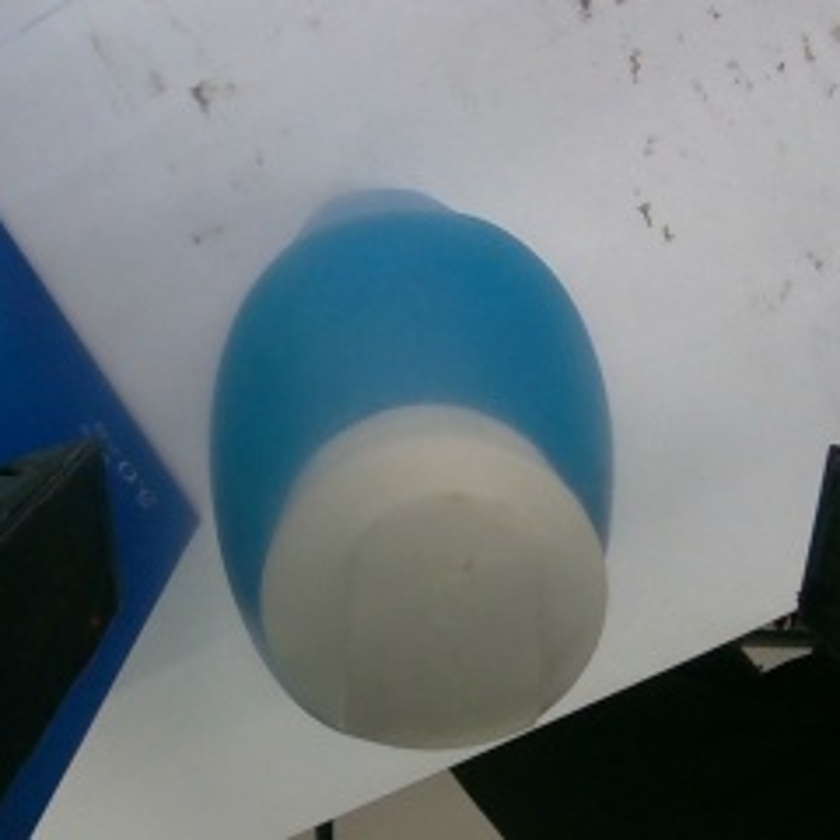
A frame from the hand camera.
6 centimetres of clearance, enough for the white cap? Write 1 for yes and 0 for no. 1
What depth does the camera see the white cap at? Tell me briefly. It's about 5.9 centimetres away.
